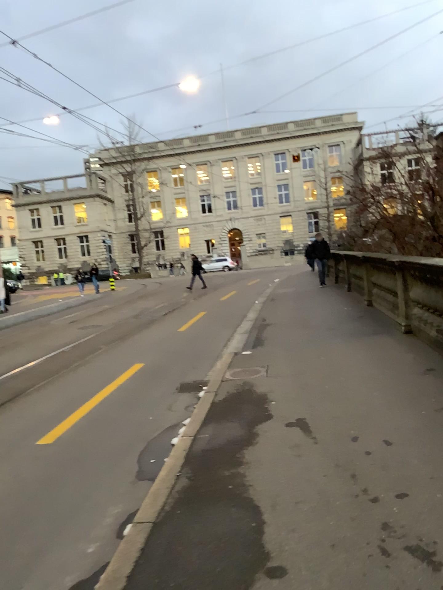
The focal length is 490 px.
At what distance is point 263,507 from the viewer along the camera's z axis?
9.26 feet

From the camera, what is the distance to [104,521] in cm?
309

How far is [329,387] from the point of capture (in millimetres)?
4867

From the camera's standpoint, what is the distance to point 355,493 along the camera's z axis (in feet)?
9.22

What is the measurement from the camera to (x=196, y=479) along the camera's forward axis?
130 inches

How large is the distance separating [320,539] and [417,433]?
57.2 inches

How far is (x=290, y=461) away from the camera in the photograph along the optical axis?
11.0 feet

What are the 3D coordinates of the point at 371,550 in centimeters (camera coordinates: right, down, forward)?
(71, 124, 230)

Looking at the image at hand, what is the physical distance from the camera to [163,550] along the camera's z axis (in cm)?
250

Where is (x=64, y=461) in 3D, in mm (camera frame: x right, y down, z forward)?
(-1313, 1454, 4113)

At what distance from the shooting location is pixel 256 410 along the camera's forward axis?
451 cm

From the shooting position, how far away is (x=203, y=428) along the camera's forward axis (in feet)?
13.9

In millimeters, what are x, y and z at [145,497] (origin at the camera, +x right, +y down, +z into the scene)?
(-471, 1313, 3061)

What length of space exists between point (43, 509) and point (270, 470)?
157 centimetres
